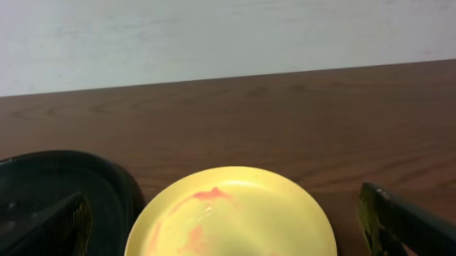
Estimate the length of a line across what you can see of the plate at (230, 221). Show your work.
Actual size ≈ 18.3 cm
Edges: (141, 214), (325, 214)
Size in the image = 325 − 141 = 184 px
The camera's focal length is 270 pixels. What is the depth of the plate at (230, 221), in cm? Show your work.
Depth = focal length × actual size ÷ size in the image = 270 × 18.3 ÷ 184 = 26.9 cm
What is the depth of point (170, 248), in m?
0.26
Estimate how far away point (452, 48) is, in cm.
57.0
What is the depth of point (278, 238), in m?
0.26
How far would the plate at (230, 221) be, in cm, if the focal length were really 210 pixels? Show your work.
Depth = focal length × actual size ÷ size in the image = 210 × 18.3 ÷ 184 = 20.9 cm
